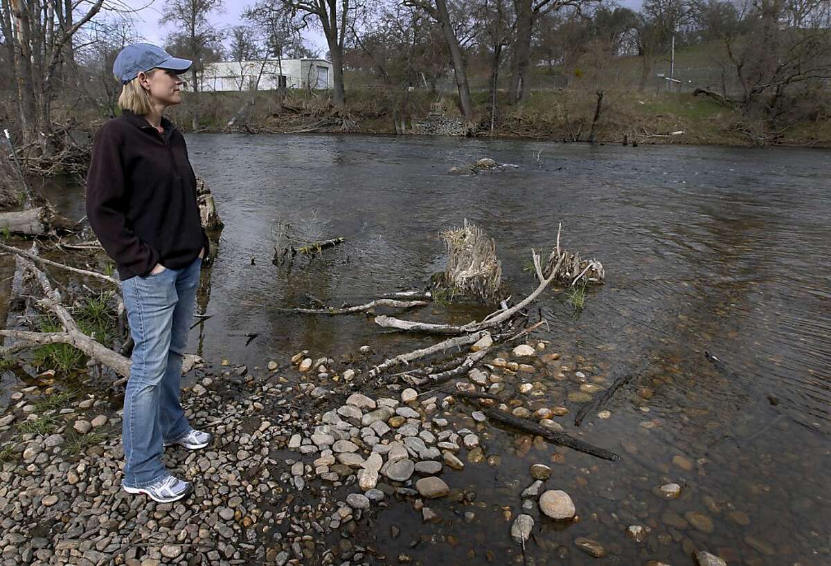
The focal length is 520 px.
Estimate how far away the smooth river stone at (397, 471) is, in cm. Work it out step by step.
Edge pixels: (381, 469), (414, 469)
Physical span ~ 23.4 cm
Span in the image = 414 - 381 = 33 px
Depth = focal length * physical span / span in the image = 520 * 23.4 / 33 = 368.7 cm
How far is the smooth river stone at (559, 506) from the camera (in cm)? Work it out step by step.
Edge pixels: (538, 505), (574, 505)
Physical span ~ 23.4 cm
Span in the image = 574 - 538 = 36 px
Depth = focal length * physical span / span in the image = 520 * 23.4 / 36 = 338.0 cm
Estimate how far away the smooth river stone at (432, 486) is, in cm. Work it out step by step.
Edge pixels: (415, 487), (449, 487)
Physical span ~ 22.9 cm
Span in the image = 449 - 415 = 34 px
Depth = focal length * physical span / span in the image = 520 * 22.9 / 34 = 350.2 cm
